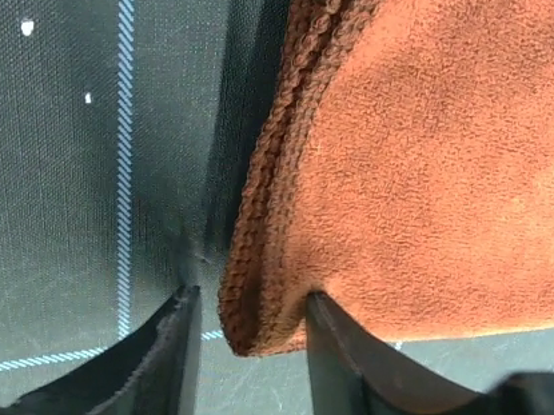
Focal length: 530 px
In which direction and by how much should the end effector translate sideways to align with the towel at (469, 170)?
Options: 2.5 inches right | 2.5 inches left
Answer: 2.5 inches right
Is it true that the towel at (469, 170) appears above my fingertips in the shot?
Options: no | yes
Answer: yes
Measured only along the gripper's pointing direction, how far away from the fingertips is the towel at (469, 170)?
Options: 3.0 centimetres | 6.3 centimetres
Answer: 3.0 centimetres
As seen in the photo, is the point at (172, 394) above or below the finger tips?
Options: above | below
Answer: below
